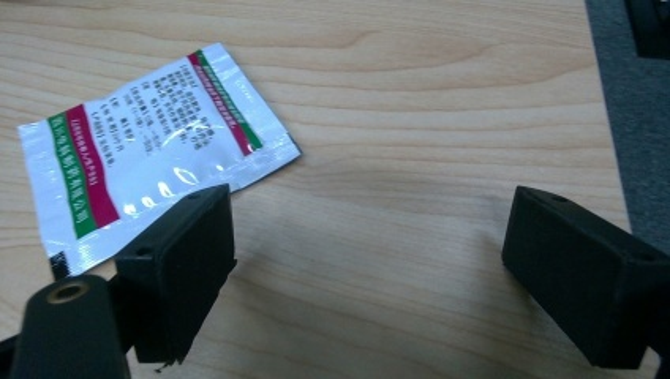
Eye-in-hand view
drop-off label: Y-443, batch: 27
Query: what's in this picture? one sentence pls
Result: A white sachet with green and magenta bands and printed text lies on a light wood-grain surface, with two black gripper fingers in the foreground.
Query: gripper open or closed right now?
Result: Open
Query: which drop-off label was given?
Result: Y-443
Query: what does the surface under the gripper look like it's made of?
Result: Wood or wood-look laminate
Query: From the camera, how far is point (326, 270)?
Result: 4.1 in
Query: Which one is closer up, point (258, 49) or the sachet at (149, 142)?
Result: the sachet at (149, 142)
